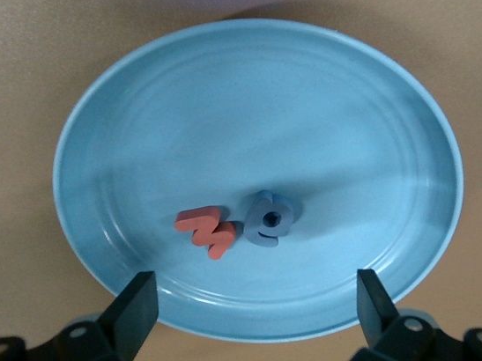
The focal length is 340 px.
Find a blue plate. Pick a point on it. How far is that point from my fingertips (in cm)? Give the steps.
Where the fingertips would meet: at (257, 275), depth ≈ 16.4 cm
Blue plate: at (121, 114), depth ≈ 15.5 cm
Ahead = object depth − fingertip depth = 15.5 − 16.4 = -0.9 cm
Right of the fingertips ≈ -6.2 cm
Down from the fingertips ≈ -7.6 cm
Total distance = √(ahead² + right² + down²) = √((-0.9)² + (-6.2)² + (-7.6)²) = 9.8 cm
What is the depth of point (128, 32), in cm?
14.7
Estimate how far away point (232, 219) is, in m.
0.195
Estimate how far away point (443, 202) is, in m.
0.171
